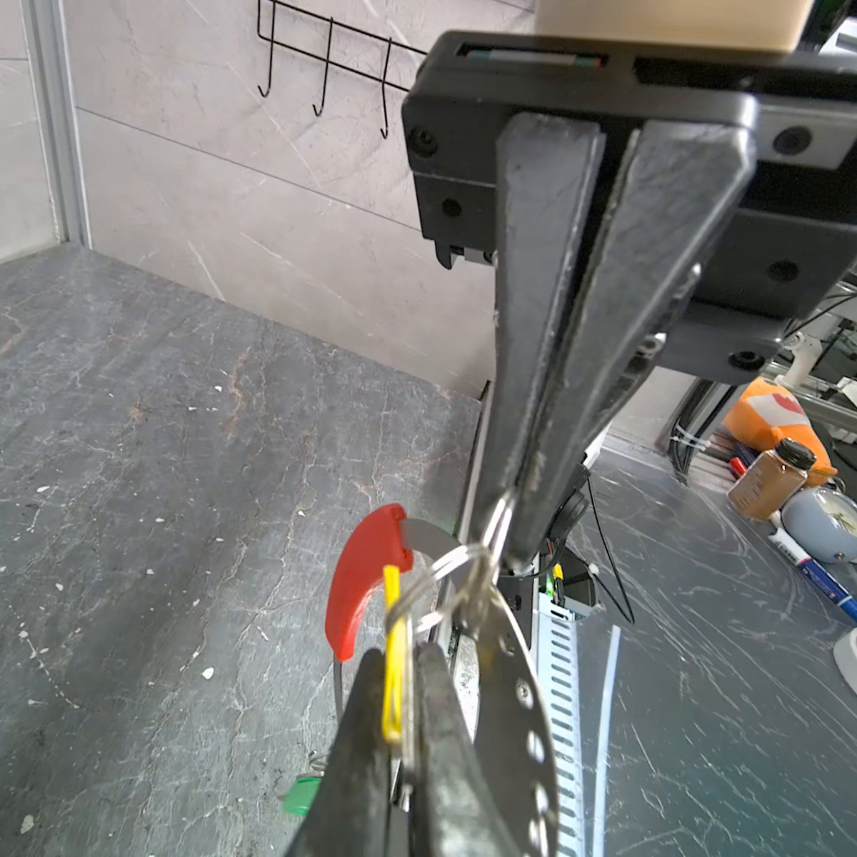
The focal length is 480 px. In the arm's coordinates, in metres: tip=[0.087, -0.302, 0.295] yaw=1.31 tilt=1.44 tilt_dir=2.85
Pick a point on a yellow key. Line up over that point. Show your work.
Yellow key: at (392, 690)
Spot straight below the gripper: (399, 683)
Offset right in the image ≈ -0.005 m
Offset up in the image ≈ -0.009 m
Image right, in the arm's axes = (cos(yaw), sin(yaw)) = (cos(1.31), sin(1.31)) = (0.258, 0.966)
Image up, in the arm's axes = (-sin(yaw), cos(yaw)) = (-0.966, 0.258)
Move = offset right × image right + offset up × image up = -0.005 × (0.258, 0.966) + (-0.009) × (-0.966, 0.258) = (0.007, -0.007) m
New position = tip + move = (0.087, -0.302) + (0.007, -0.007) = (0.094, -0.309) m
Length of the move = √(0.007² + (-0.007)²) = 0.010 m
Already lined up (within 0.02 m)? 0.010 < 0.02, so yes
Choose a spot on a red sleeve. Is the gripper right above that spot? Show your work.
Red sleeve: at (360, 586)
Spot straight below the gripper: (399, 683)
Offset right in the image ≈ -0.005 m
Offset up in the image ≈ 0.043 m
Image right, in the arm's axes = (cos(yaw), sin(yaw)) = (cos(1.31), sin(1.31)) = (0.258, 0.966)
Image up, in the arm's axes = (-sin(yaw), cos(yaw)) = (-0.966, 0.258)
Move = offset right × image right + offset up × image up = -0.005 × (0.258, 0.966) + 0.043 × (-0.966, 0.258) = (-0.043, 0.006) m
New position = tip + move = (0.087, -0.302) + (-0.043, 0.006) = (0.044, -0.296) m
Length of the move = √((-0.043)² + 0.006²) = 0.043 m
Lined up (within 0.02 m)? 0.043 ≥ 0.02, so no
